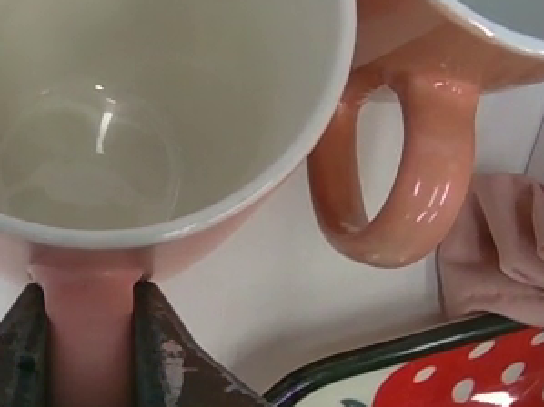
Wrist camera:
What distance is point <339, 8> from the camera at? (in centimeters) 13
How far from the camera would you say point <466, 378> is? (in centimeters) 24
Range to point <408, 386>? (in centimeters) 23
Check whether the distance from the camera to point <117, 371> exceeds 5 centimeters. yes
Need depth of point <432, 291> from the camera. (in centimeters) 25
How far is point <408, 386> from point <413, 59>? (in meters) 0.11
